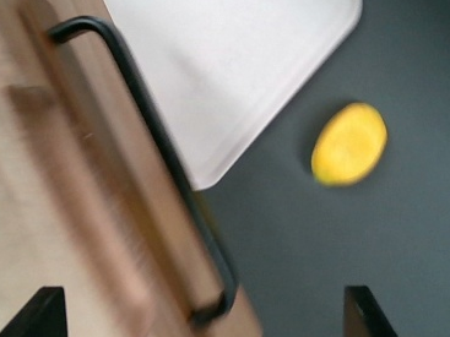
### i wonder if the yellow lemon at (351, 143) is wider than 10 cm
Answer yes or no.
no

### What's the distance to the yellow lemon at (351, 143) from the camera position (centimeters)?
43.7 cm.

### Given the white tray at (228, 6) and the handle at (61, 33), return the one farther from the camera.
Probably the white tray.

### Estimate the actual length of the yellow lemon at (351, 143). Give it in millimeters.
Roughly 83 mm at its longest.

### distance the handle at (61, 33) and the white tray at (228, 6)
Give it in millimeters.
Roughly 263 mm.

